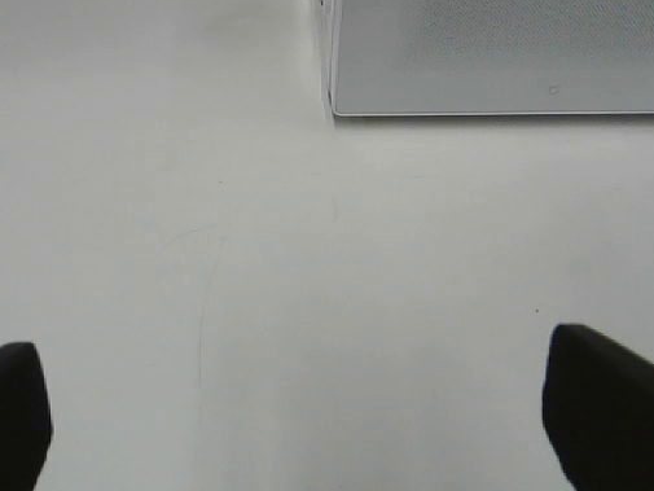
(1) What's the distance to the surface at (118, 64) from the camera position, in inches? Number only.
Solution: 23.2
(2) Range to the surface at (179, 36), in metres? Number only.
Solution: 0.620
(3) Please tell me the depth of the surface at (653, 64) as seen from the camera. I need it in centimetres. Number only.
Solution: 51.1
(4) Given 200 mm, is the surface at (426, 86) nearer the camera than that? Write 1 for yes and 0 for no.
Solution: 0
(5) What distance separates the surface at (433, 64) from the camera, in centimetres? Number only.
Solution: 49.7
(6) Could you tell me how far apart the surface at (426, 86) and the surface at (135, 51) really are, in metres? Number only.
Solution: 0.283
